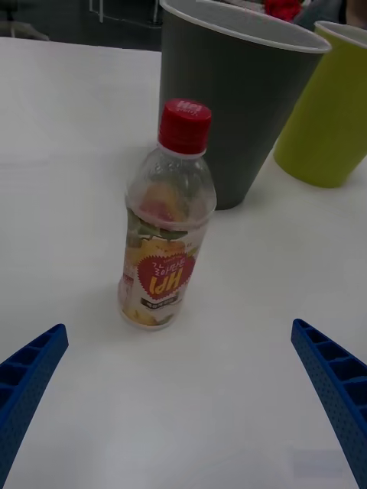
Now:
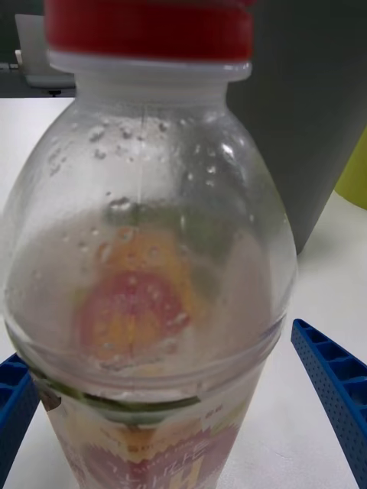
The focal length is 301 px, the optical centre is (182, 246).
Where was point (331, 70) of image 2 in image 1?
[259, 98]
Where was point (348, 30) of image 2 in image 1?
[268, 80]
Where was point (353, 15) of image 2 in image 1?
[271, 73]
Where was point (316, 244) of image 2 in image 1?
[252, 198]
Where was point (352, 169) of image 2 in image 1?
[286, 145]
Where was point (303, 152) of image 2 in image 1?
[243, 141]
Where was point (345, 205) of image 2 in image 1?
[279, 172]
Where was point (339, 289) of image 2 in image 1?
[260, 227]
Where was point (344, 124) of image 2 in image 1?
[267, 127]
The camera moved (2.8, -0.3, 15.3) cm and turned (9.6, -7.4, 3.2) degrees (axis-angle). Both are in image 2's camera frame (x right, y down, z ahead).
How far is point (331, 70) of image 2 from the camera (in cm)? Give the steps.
Match in image 1: (259, 98)
Lens distortion: small
Without the rotation = (259, 98) rotated by (-9.6, 7.4, -3.2) degrees = (288, 147)
Shift in y = 147 - 70 = 77 px
Pixels from centre = 147 - 246 = -99 px
Depth = (focal length * move down - pixels from centre * move ahead) / shift = (301 * (-0.3) - (-99) * 15.3) / 77 = (-90.3 - (-1514.7)) / 77 = 1424.4 / 77 = 18.5 cm
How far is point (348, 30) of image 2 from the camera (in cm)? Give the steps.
Match in image 1: (268, 80)
Lens distortion: small
Without the rotation = (268, 80) rotated by (-9.6, 7.4, -3.2) degrees = (296, 130)
Shift in y = 130 - 30 = 100 px
Pixels from centre = 130 - 246 = -116 px
Depth = (focal length * move down - pixels from centre * move ahead) / shift = (301 * (-0.3) - (-116) * 15.3) / 100 = (-90.3 - (-1774.8)) / 100 = 1684.5 / 100 = 16.8 cm
